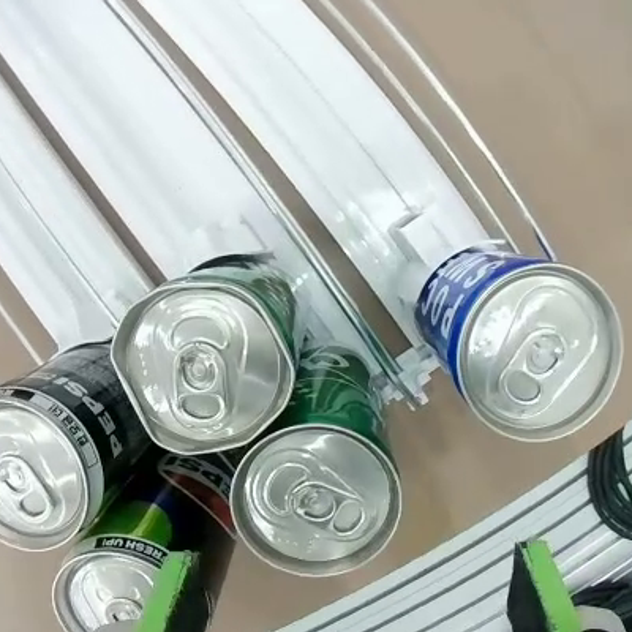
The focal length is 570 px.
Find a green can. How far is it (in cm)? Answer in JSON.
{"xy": [204, 351], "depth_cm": 15.8}
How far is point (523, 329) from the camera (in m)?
0.147
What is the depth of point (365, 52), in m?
0.254
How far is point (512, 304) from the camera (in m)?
0.146
